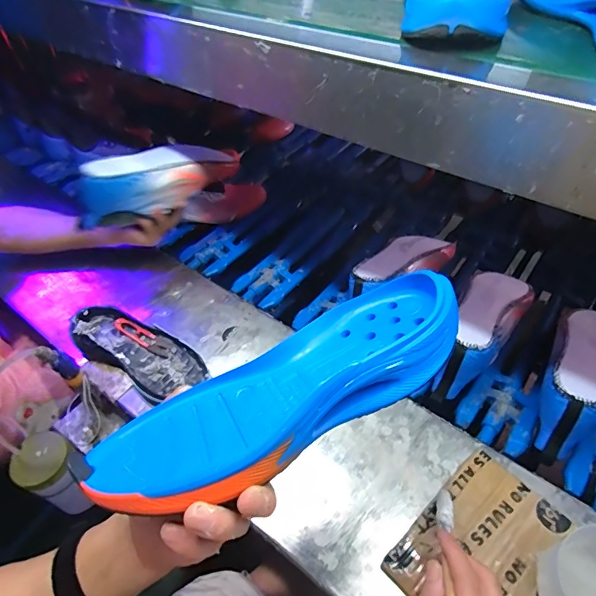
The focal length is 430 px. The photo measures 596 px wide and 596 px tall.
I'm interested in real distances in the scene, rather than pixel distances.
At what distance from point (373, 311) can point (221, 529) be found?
0.603 ft

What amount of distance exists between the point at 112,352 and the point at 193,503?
1.422ft

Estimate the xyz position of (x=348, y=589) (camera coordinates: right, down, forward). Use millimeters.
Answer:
(51, 296, 434)

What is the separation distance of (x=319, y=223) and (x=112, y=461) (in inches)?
25.25

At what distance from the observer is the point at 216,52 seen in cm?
46.5

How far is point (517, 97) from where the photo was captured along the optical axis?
12.04 inches

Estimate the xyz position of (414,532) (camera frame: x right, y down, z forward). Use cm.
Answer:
(12.3, 24.9, 45.5)

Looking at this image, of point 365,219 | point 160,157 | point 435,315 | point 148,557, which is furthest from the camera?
point 365,219

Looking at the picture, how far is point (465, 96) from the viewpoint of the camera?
32.7 centimetres

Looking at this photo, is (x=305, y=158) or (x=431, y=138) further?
(x=305, y=158)

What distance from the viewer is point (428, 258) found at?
2.284 feet

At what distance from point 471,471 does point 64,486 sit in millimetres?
545

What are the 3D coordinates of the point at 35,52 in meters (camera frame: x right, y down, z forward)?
(-0.820, -0.765, 1.336)

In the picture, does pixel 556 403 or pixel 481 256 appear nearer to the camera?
pixel 556 403

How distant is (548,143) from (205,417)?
12.48 inches

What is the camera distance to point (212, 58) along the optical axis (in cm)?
47.5

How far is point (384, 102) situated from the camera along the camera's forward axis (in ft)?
1.227

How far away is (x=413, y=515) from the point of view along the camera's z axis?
474 mm

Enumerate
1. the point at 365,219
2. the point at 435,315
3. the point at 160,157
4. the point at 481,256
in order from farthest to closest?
the point at 365,219 > the point at 481,256 > the point at 160,157 > the point at 435,315

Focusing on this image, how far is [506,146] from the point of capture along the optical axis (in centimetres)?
33.0

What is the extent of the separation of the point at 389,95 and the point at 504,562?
46.5cm

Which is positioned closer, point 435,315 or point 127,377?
point 435,315

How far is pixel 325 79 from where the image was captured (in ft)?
1.297
